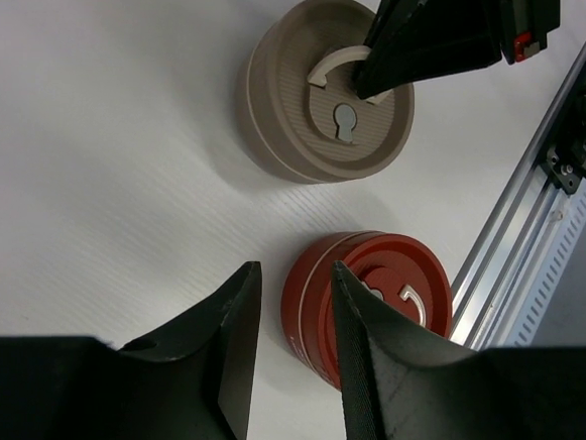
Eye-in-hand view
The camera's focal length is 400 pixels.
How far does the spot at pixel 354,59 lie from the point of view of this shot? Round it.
Approximately 22 cm.

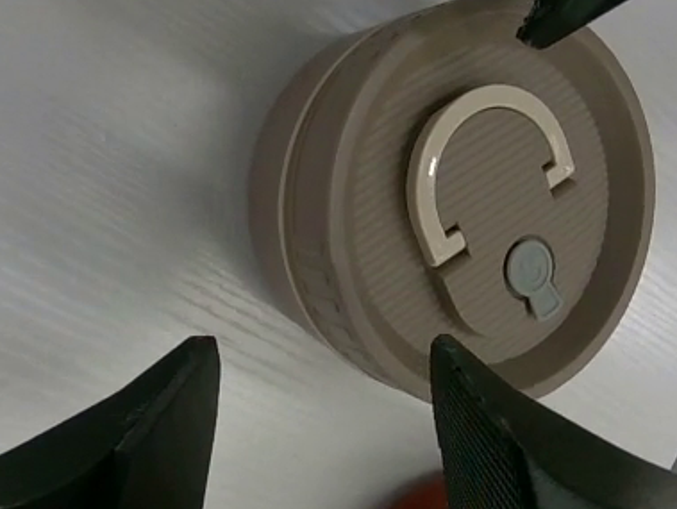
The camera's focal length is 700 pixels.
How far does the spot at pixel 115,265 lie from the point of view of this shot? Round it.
Approximately 21 cm.

